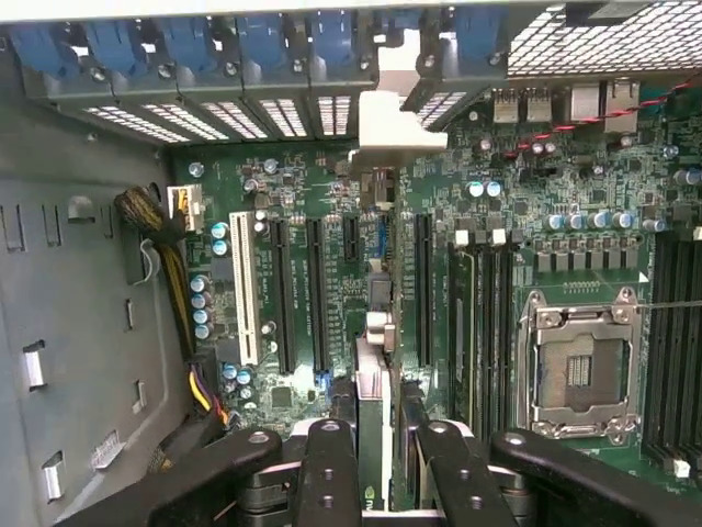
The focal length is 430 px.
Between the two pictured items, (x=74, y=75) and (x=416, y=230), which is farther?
(x=416, y=230)

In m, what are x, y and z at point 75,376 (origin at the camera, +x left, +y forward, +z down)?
(0.098, 0.153, 0.038)

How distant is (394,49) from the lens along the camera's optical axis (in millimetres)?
133

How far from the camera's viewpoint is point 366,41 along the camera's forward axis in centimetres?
13.0

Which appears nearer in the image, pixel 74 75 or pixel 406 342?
pixel 74 75

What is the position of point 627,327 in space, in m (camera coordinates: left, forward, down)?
(-0.166, 0.256, 0.035)

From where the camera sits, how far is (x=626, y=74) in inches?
8.07

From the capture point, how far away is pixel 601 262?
0.810 ft

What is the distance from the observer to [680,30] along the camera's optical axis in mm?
156

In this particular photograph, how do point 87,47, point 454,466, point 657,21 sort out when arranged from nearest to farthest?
point 454,466 → point 87,47 → point 657,21

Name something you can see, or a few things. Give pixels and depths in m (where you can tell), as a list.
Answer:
- gpu (373, 362)
- board (550, 209): 0.249 m

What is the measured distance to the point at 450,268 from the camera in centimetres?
25.0

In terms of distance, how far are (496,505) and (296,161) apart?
20.3 cm

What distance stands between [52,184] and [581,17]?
0.553 ft

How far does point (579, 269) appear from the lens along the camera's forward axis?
248 millimetres

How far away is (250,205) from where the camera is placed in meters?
0.244

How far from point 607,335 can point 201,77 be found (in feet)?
0.836

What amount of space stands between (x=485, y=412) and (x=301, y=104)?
208 millimetres
